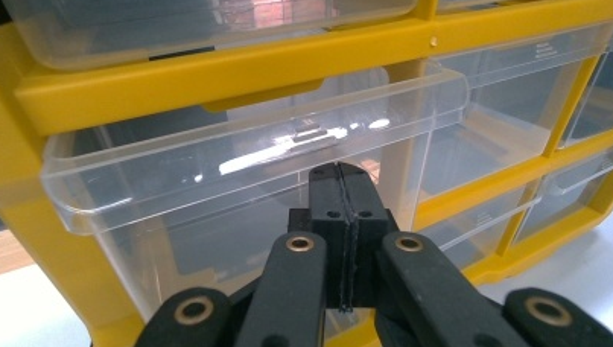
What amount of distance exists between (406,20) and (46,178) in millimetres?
114

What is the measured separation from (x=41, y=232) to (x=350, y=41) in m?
0.101

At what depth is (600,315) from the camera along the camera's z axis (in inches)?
9.84

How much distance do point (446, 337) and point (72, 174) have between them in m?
0.085

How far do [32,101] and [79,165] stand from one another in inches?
0.65

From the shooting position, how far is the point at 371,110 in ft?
0.297

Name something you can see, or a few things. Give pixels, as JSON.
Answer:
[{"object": "clear drawer", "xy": [230, 151]}]

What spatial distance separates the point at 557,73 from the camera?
0.172 m

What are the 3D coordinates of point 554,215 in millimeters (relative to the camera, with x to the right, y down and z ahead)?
(212, 36, 283)

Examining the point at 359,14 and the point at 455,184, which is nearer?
the point at 359,14

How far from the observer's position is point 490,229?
0.242 metres

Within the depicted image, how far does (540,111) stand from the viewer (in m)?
0.186

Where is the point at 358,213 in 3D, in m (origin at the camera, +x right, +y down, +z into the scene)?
(0.013, 0.010, 0.084)

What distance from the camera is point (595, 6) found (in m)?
0.146

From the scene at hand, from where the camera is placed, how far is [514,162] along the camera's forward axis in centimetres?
20.3

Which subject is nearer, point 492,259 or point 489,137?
point 489,137

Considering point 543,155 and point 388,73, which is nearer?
point 388,73

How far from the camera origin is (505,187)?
0.199m
